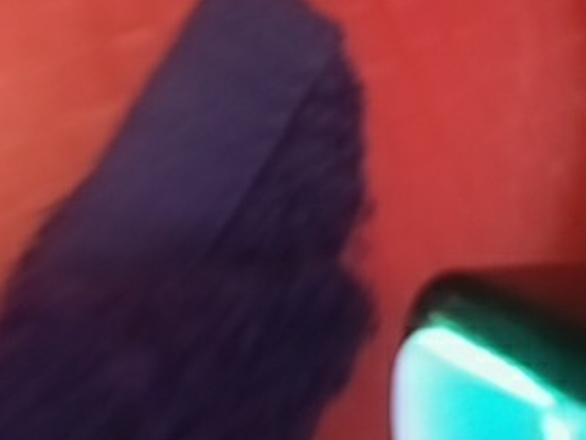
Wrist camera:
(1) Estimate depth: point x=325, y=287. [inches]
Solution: 4.1 in.
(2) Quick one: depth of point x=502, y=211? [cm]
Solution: 11.6 cm.
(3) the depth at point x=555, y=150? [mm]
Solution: 119 mm.
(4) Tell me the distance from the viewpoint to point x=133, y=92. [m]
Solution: 0.100 m.
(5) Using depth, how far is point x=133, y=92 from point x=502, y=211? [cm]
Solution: 5.7 cm.
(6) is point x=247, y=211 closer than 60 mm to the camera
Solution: No.
